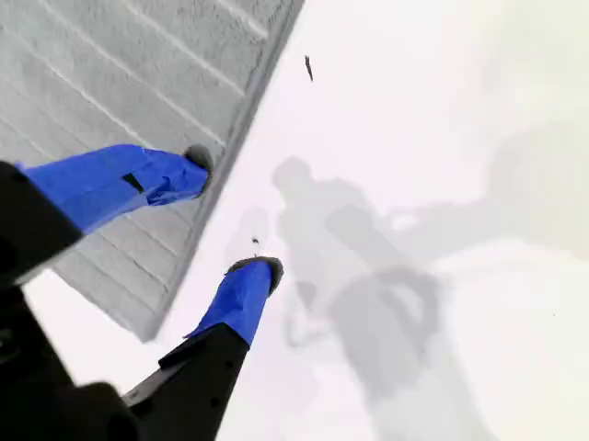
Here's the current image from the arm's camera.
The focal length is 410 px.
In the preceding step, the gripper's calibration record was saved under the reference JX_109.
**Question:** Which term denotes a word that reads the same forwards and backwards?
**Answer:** A palindrome

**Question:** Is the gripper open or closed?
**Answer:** It is open.

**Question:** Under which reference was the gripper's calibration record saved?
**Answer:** JX_109

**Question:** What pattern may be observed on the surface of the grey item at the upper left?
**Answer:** Parallel pale lines

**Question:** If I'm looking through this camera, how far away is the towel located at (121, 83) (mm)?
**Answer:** 209

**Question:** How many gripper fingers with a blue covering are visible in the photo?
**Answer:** Two gripper fingers with a blue covering are visible.

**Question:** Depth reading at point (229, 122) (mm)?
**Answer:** 190

